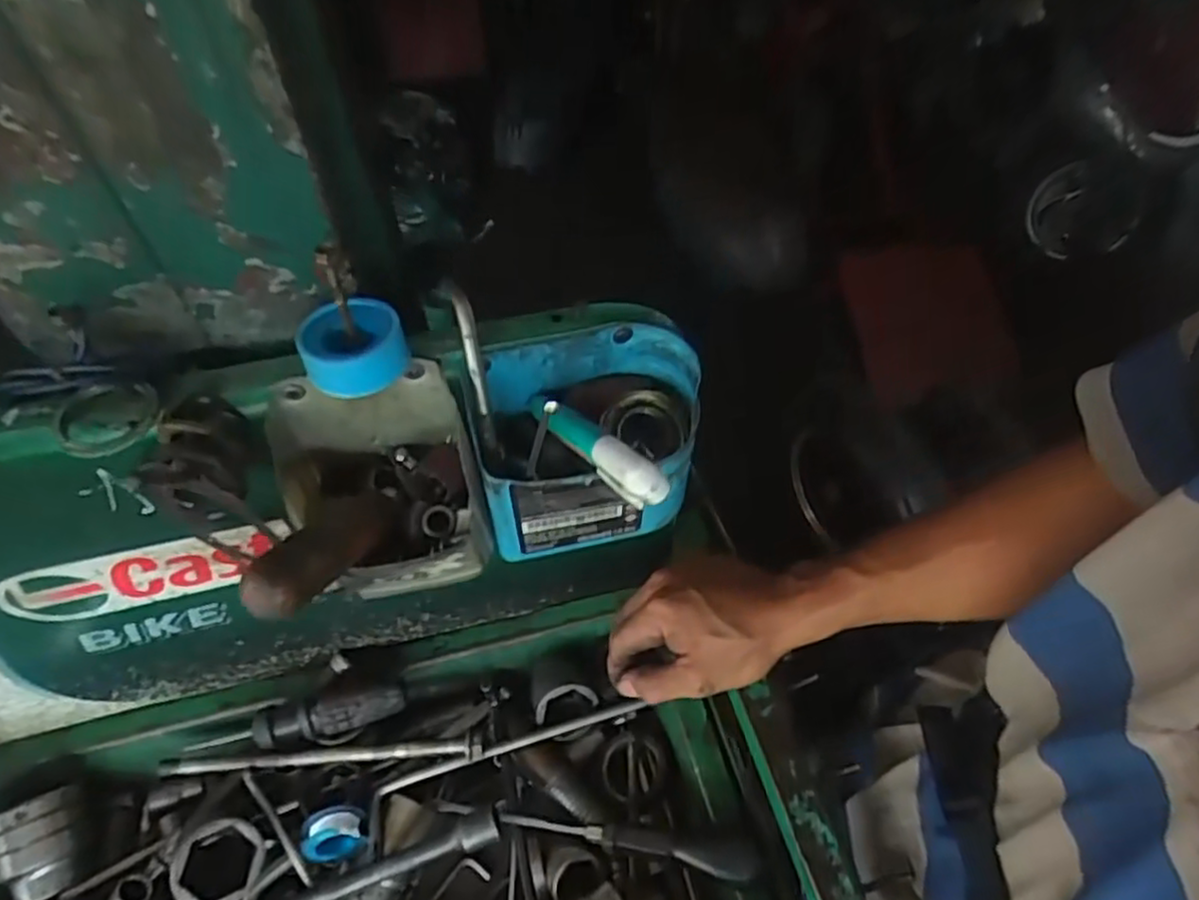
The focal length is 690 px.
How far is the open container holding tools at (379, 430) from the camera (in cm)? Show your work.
Opposite edges: (413, 357), (457, 582)
Actual span across the line of sight: about 11.1 cm
Span in the image = sqrt((457 - 413)^2 + (582 - 357)^2) = 229 px
Depth = focal length * actual span / span in the image = 690 * 11.1 / 229 = 33.4 cm
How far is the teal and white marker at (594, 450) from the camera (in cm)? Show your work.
Opposite edges: (535, 398), (663, 501)
Actual span across the line of sight: about 7.6 cm
Span in the image = sqrt((663 - 535)^2 + (501 - 398)^2) = 164 px
Depth = focal length * actual span / span in the image = 690 * 7.6 / 164 = 32.0 cm
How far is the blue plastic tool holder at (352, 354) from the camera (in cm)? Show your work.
Opposite edges: (296, 346), (408, 347)
Actual span across the line of sight: about 5.0 cm
Span in the image = sqrt((408 - 296)^2 + (347 - 346)^2) = 112 px
Depth = focal length * actual span / span in the image = 690 * 5.0 / 112 = 30.8 cm
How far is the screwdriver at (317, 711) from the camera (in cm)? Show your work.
Opposite edges: (250, 729), (407, 704)
Actual span across the line of sight: about 11.4 cm
Span in the image = sqrt((407 - 250)^2 + (729 - 704)^2) = 159 px
Depth = focal length * actual span / span in the image = 690 * 11.4 / 159 = 49.5 cm
